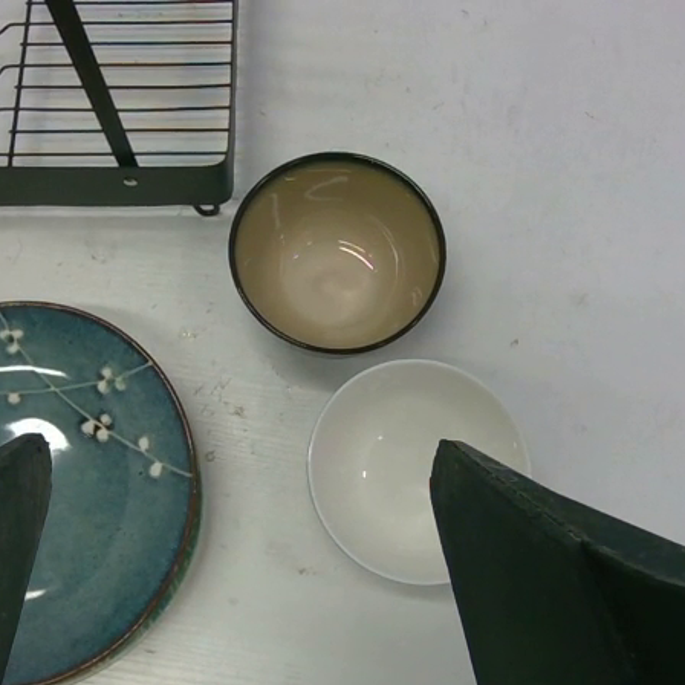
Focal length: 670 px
After a horizontal flip of this frame, like a selfie preview, where would the teal plate at <25, 367> appear: left or right?
A. left
B. right

B

If the image centre were the origin and the x-axis pointed right, would the teal plate at <25, 367>'s x value be negative or positive?
A. positive
B. negative

B

